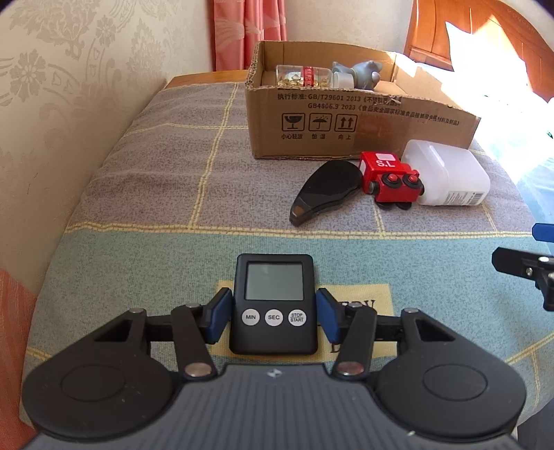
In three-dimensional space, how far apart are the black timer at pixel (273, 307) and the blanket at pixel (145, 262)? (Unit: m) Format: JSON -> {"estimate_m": 0.106}
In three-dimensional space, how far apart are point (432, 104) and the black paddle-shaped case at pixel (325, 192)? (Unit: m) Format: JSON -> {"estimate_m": 0.141}
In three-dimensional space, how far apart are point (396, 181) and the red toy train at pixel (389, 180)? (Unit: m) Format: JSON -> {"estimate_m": 0.006}
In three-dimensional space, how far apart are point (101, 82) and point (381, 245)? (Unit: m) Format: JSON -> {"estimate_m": 0.359}
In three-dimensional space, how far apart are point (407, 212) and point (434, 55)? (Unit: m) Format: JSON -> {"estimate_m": 1.347}
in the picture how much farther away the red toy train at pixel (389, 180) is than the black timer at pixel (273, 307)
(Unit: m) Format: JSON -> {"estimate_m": 0.048}
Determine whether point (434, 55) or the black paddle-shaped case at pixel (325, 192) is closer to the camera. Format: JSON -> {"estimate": "black paddle-shaped case at pixel (325, 192)"}
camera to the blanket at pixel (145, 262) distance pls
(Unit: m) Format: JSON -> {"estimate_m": 0.181}
